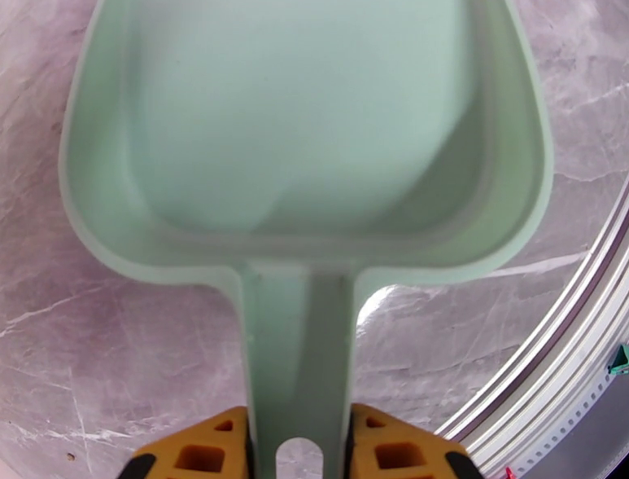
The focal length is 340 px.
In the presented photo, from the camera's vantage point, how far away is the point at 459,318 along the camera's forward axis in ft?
0.543

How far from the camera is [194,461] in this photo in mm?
68

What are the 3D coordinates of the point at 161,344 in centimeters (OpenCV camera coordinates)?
(-7.9, 5.4, 15.9)

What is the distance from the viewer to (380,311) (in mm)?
161

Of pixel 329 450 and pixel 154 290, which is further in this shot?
pixel 154 290

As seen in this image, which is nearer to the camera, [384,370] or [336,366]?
[336,366]

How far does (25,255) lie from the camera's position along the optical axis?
14.1 centimetres

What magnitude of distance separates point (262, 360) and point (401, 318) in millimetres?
108

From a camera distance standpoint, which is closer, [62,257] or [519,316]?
[62,257]

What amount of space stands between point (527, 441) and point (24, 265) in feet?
1.297

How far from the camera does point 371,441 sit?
6.9 centimetres

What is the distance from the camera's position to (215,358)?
0.534 feet

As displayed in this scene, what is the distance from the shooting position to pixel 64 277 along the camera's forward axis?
0.146 meters

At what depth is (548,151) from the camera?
7.3 cm

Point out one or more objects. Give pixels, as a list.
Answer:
- mint dustpan (302,142)

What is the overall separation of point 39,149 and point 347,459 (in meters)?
0.190

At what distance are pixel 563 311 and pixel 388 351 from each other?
12.8 cm

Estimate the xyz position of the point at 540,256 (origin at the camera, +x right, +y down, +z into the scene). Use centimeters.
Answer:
(12.7, 0.8, 15.9)
